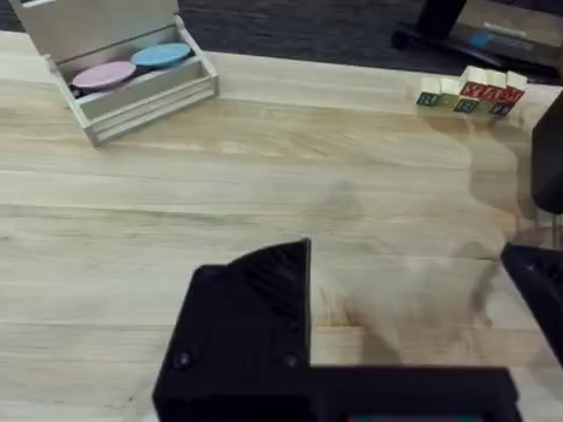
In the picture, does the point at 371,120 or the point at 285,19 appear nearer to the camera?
the point at 371,120

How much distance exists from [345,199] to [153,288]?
27.1 centimetres

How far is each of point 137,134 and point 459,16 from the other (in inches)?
76.90

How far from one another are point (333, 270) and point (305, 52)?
1.68 meters

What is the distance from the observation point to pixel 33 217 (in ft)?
1.78

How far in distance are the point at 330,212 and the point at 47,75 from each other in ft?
1.48

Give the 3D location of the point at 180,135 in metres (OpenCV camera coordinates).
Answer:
(-0.141, -0.106, 0.611)

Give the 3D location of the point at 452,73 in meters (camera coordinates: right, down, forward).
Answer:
(0.826, -0.667, 2.017)

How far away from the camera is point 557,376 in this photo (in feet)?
1.62

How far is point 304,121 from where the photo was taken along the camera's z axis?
63.9 cm

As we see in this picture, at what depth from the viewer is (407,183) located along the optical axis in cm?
60.3

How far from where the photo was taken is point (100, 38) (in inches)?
23.59

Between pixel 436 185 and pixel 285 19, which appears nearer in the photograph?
pixel 436 185

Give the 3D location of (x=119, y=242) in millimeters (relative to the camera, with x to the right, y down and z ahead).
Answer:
(-196, 38, 536)

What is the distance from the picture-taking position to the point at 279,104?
0.65m

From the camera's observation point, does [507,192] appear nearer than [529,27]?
Yes

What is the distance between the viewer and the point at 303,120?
64.0 cm

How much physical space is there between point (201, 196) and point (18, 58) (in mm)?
350

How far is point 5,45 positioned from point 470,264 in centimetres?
73.4

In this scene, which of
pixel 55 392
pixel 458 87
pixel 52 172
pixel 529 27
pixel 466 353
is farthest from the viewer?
pixel 529 27

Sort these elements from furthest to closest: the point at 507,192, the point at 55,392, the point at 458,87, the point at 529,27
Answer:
the point at 529,27 > the point at 458,87 > the point at 507,192 > the point at 55,392

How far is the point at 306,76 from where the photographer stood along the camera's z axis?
680mm

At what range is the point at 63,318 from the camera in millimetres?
492
